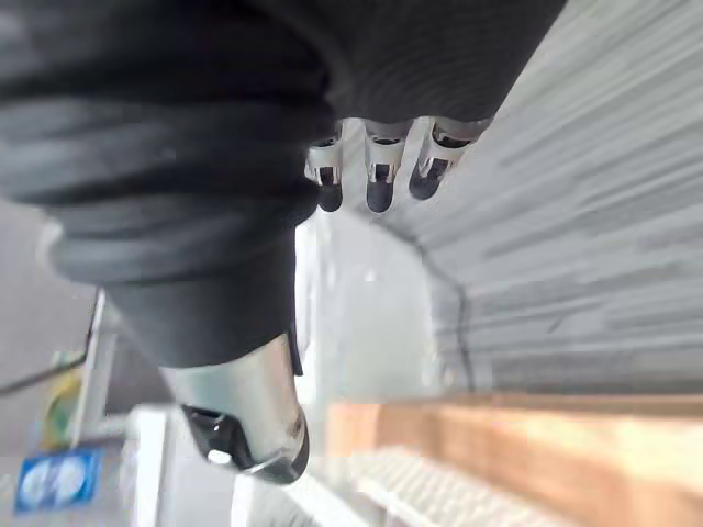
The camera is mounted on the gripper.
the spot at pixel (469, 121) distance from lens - 4 inches
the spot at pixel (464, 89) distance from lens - 3 inches
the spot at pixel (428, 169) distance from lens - 6 inches
